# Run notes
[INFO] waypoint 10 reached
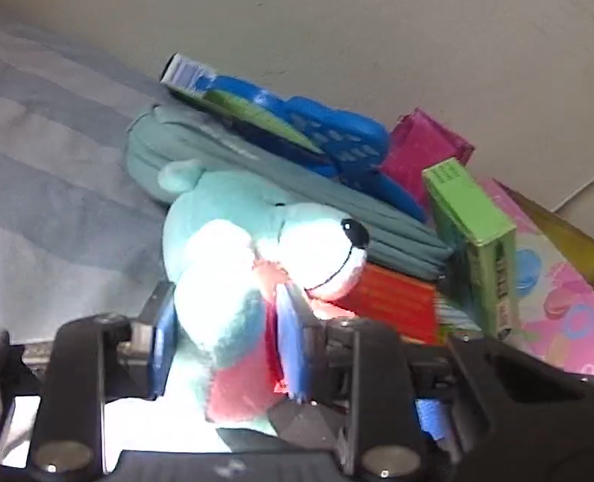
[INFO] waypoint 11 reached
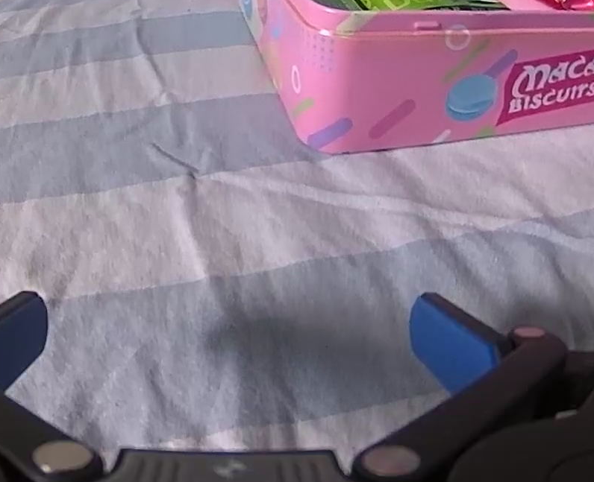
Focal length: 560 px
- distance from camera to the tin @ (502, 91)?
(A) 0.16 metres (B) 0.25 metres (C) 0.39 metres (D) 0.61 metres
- B
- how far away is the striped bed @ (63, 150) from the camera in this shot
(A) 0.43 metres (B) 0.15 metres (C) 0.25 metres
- C
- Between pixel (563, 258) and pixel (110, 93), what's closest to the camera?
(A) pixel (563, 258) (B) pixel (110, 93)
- A
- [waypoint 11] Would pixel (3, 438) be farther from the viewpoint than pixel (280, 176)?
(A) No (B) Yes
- A
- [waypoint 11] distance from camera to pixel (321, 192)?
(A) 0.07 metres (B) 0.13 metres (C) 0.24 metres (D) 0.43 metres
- C
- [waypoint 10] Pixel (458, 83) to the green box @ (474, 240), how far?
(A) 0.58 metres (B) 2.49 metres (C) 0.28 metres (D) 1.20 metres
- C
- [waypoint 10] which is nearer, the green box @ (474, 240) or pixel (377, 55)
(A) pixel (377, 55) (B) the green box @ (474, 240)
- B
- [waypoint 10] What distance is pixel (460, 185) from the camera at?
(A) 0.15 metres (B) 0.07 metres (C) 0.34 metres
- C
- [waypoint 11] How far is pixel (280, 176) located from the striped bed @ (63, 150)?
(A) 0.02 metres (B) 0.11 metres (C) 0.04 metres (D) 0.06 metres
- B
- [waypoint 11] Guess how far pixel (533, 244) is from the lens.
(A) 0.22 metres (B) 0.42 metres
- A
